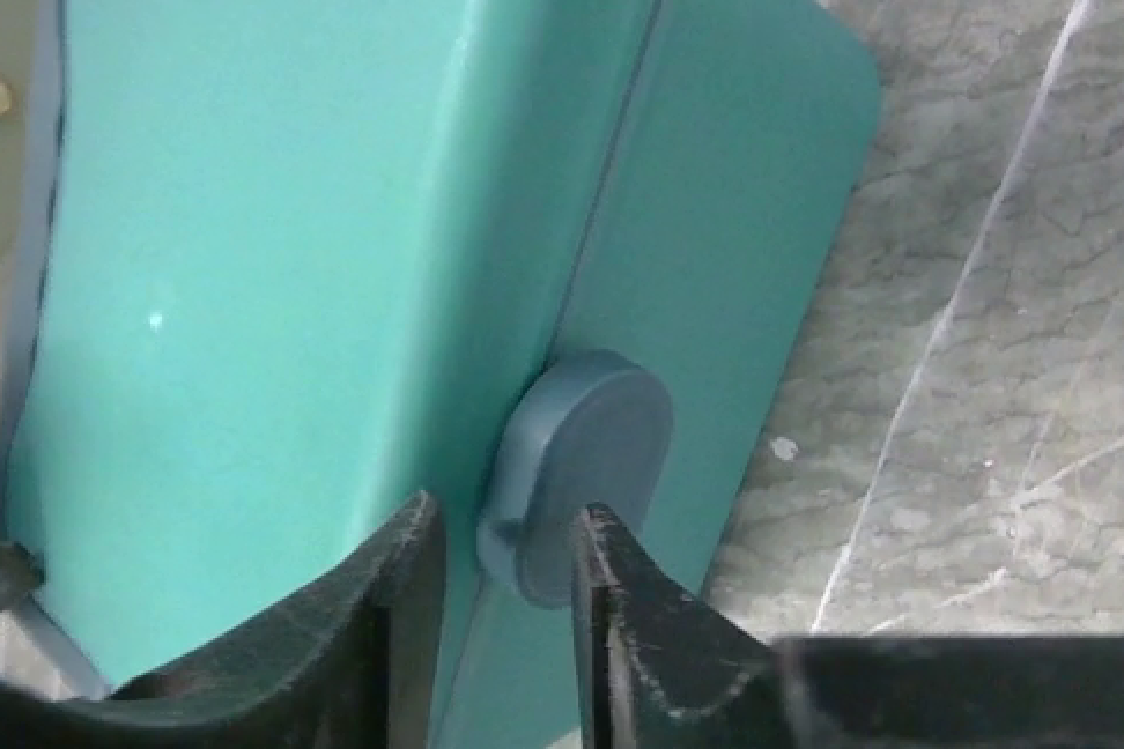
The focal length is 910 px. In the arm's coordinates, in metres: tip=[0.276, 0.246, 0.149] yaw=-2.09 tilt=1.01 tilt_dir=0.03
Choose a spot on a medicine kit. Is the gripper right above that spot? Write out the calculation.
Medicine kit: pixel (294, 209)
Spot straight below the gripper: (537, 509)
Offset right in the image ≈ -0.036 m
Offset up in the image ≈ 0.051 m
Image right, in the arm's axes = (cos(yaw), sin(yaw)) = (cos(-2.09), sin(-2.09)) = (-0.496, -0.868)
Image up, in the arm's axes = (-sin(yaw), cos(yaw)) = (0.868, -0.496)
Move = offset right * image right + offset up * image up = -0.036 * (-0.496, -0.868) + 0.051 * (0.868, -0.496) = (0.062, 0.006) m
Goal = tip + move = (0.276, 0.246) + (0.062, 0.006) = (0.338, 0.252) m
Length of the move = sqrt(0.062^2 + 0.006^2) = 0.062 m
Lined up (within 0.02 m)? 0.062 >= 0.02, so no
